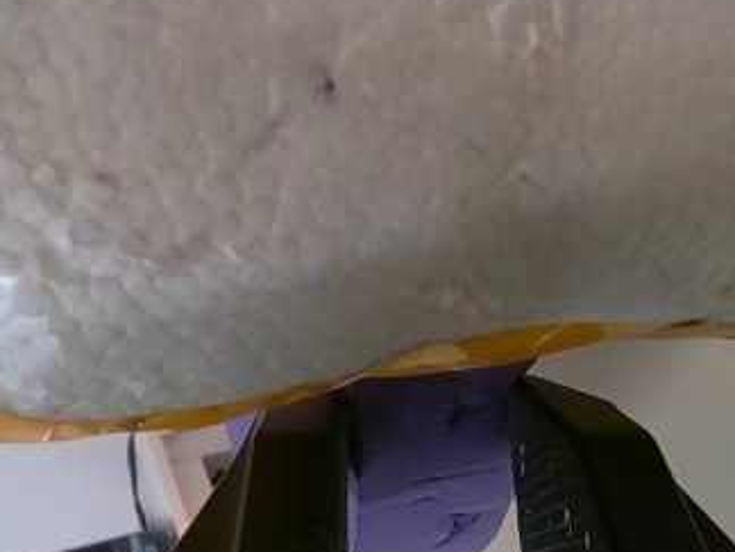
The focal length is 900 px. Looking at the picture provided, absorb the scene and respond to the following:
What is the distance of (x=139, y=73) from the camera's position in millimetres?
52

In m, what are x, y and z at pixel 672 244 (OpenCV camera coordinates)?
(0.021, -0.002, 0.061)

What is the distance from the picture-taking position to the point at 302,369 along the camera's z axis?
0.199 ft

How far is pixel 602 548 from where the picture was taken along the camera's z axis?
0.07 metres

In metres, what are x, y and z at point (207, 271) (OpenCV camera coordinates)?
(-0.010, 0.000, 0.056)

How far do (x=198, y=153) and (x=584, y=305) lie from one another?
1.13 inches

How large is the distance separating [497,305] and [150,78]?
0.089 ft

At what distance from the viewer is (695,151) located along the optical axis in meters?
0.06

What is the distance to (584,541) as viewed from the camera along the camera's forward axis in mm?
71

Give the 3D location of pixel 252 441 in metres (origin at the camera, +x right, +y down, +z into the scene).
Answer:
(-0.010, 0.014, 0.077)

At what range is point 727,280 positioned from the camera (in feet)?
0.21

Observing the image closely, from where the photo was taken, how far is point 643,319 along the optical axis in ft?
0.22

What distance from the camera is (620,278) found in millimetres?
63

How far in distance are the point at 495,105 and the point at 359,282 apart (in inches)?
0.55

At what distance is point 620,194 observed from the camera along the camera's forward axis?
0.193 ft

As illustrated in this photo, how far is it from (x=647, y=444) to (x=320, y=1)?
0.154 feet
